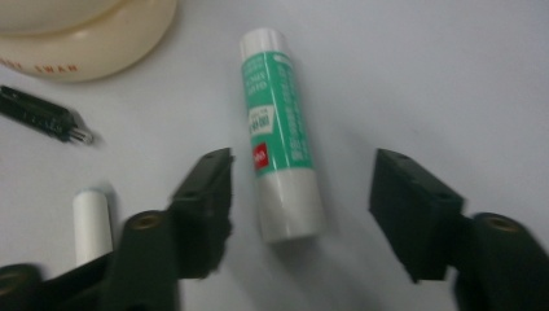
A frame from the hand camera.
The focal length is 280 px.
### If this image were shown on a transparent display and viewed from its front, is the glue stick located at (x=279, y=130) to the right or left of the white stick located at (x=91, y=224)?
right

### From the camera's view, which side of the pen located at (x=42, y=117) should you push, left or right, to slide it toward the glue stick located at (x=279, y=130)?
left

